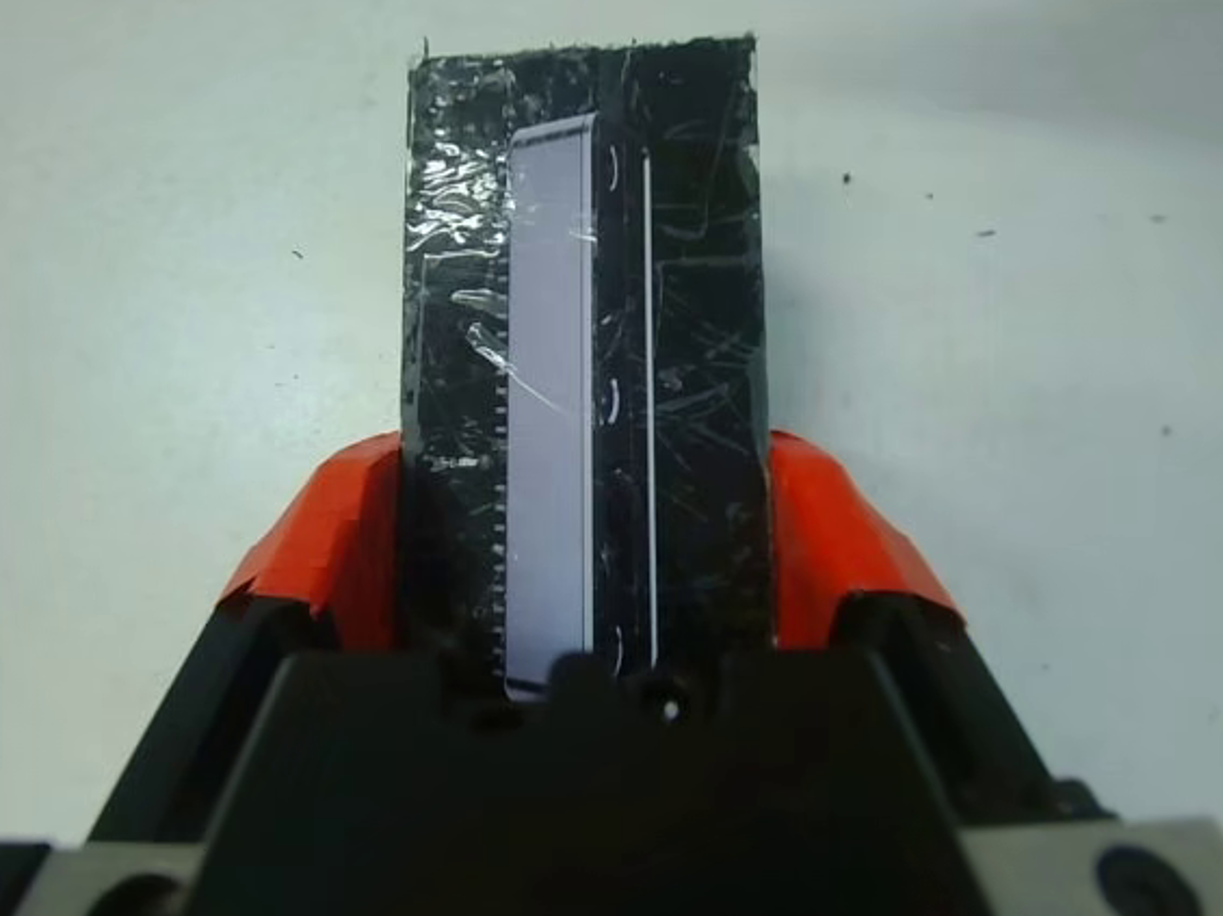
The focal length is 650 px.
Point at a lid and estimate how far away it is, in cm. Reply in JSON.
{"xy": [585, 356], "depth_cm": 10.8}
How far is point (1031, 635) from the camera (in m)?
0.116
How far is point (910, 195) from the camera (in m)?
0.143
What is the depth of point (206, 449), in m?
0.138
